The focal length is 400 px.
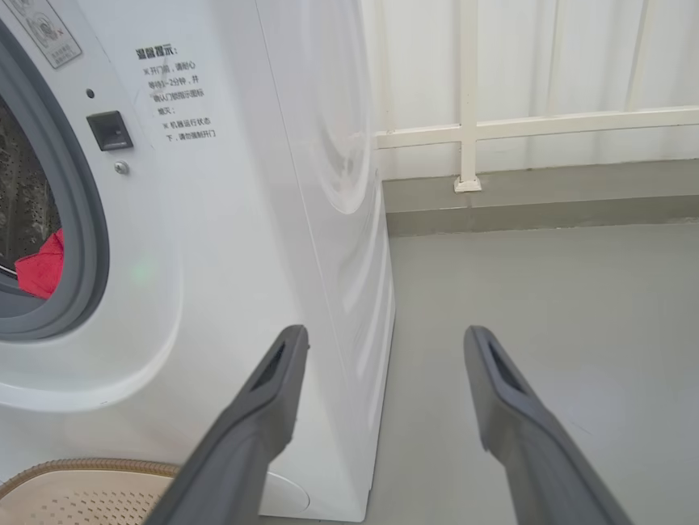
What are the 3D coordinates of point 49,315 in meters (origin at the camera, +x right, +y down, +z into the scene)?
(-0.263, 0.046, 0.354)

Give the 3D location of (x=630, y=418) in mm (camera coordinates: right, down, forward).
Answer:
(404, 223, 521)

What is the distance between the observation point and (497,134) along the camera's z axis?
1096 mm

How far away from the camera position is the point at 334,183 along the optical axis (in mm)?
389

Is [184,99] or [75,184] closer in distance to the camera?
[184,99]

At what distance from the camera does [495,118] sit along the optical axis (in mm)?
1150

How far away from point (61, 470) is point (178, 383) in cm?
24.3

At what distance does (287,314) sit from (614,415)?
52.9 cm

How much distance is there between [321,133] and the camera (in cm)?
35.4

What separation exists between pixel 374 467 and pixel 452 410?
0.496ft

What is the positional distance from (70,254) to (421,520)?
463mm

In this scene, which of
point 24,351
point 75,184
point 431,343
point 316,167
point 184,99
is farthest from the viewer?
point 431,343

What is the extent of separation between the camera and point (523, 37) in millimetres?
1053

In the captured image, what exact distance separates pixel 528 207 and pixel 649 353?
1.688 ft

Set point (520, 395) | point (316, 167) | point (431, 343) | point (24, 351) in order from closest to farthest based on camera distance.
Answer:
point (520, 395) → point (316, 167) → point (24, 351) → point (431, 343)

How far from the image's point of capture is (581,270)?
0.86 meters

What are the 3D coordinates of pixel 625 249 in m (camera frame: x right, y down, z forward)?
(0.654, -0.033, 0.906)

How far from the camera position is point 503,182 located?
1178mm

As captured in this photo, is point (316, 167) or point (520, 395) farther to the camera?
point (316, 167)

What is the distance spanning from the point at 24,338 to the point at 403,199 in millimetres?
953

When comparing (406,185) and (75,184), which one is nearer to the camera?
(75,184)

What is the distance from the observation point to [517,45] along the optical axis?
106.4 cm

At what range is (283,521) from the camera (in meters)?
0.48
